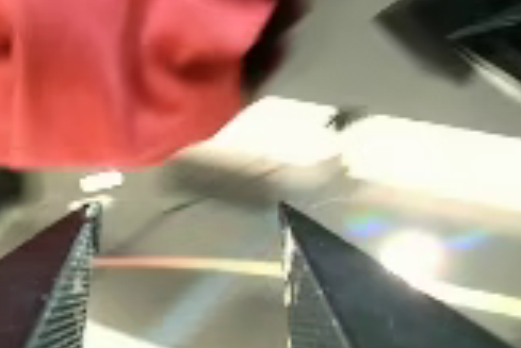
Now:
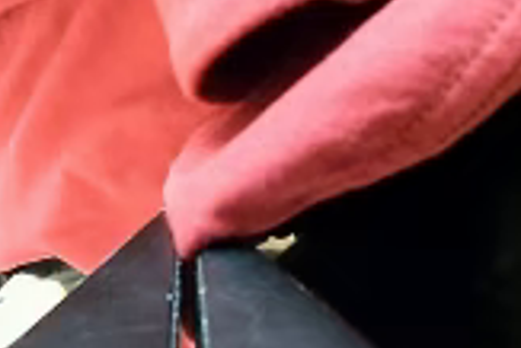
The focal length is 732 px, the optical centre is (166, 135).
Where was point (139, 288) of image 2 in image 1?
on the gripper
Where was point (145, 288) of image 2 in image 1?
on the gripper
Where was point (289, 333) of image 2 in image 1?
on the gripper
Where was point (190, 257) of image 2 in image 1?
on the gripper
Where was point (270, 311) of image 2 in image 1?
on the gripper
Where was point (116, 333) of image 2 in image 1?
on the gripper
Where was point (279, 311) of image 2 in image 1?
on the gripper
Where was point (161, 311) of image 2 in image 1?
on the gripper
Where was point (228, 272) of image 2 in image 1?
on the gripper
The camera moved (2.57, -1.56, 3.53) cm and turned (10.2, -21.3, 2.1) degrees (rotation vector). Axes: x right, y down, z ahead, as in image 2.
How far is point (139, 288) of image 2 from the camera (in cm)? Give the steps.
In image 1: it moves with the camera, so can't triangulate
Depth ≈ 12.1 cm
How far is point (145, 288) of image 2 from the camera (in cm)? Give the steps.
In image 1: it moves with the camera, so can't triangulate
Depth ≈ 12.2 cm
